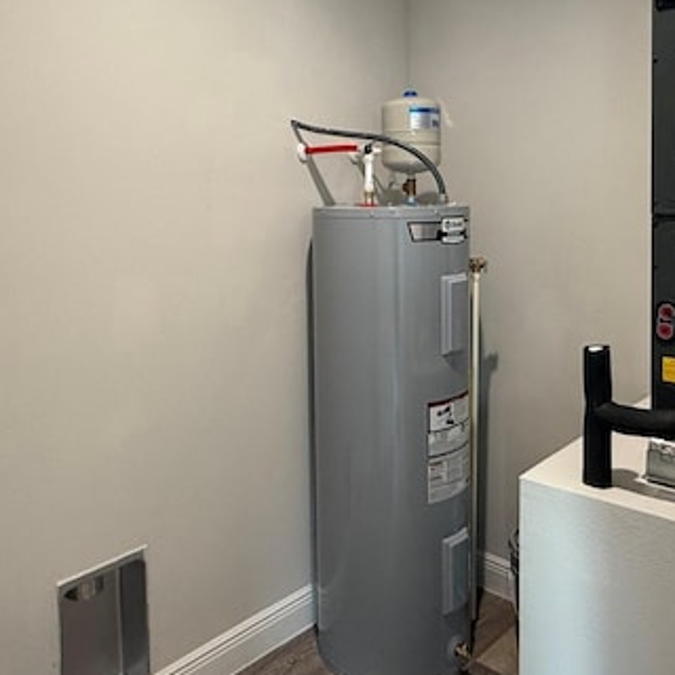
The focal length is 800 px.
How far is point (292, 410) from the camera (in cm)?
265.6
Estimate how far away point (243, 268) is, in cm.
249.5
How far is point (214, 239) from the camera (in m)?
2.41
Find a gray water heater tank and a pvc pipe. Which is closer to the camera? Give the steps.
Gray water heater tank: pixel (389, 441), depth ~ 235.8 cm
Pvc pipe: pixel (473, 435), depth ~ 269.9 cm
Compare the depths: 235.8 < 269.9
Closer: gray water heater tank
